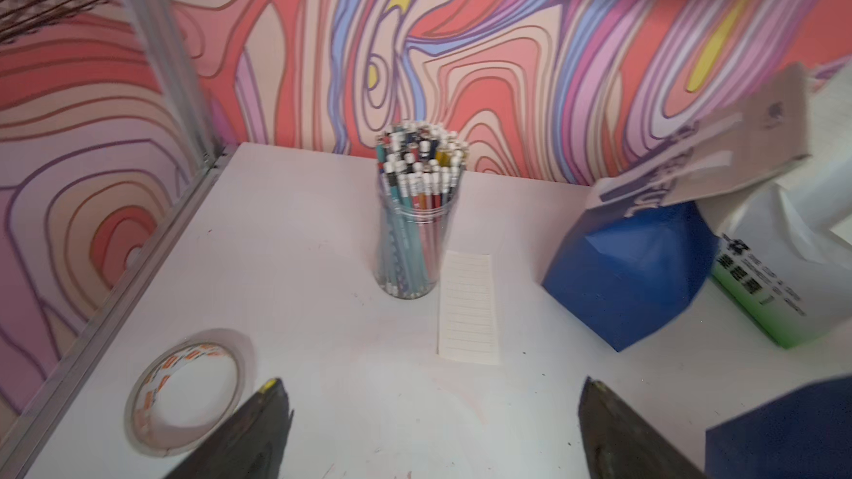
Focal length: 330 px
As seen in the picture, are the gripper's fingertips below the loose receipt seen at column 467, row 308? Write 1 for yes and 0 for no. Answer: 1.
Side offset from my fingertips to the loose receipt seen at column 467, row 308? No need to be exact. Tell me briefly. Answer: 47 millimetres right, roughly.
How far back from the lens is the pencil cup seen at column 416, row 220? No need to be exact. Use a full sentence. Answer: The camera is 296 millimetres from the pencil cup seen at column 416, row 220.
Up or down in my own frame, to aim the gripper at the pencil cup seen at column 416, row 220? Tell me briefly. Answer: It's down.
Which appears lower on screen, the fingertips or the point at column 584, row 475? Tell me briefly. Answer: The point at column 584, row 475 is lower in the photo.
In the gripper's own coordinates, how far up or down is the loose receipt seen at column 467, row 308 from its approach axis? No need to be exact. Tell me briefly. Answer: You'd move 189 millimetres down.
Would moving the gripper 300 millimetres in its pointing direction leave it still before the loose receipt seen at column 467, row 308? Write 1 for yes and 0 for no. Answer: 0
